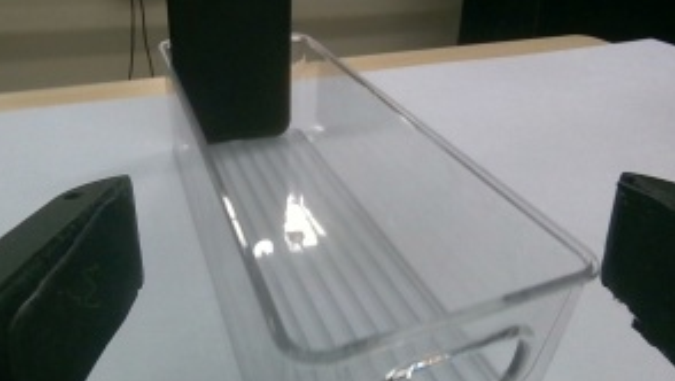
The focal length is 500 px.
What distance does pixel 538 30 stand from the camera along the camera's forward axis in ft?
5.161

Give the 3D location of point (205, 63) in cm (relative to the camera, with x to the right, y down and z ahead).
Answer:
(-8.6, -8.3, 31.6)

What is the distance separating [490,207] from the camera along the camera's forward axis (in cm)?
19.0

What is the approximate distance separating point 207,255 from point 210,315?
3.2 cm

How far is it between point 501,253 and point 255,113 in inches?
8.38

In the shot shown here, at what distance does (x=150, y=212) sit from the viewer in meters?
0.289

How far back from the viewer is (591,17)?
1.388 m

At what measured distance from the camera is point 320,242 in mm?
270

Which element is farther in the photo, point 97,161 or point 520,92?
point 520,92

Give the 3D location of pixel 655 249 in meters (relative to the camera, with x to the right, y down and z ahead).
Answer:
(0.052, 0.010, 0.084)

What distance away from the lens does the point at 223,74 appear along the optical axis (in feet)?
1.066

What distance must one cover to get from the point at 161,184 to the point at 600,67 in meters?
0.485

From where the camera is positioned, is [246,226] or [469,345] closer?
[469,345]

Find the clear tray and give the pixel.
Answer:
(432, 276)

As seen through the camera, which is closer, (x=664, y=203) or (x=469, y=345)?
(x=664, y=203)

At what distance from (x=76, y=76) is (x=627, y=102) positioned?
4.517ft

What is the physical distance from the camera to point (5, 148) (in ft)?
1.094

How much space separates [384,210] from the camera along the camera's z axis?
276 mm
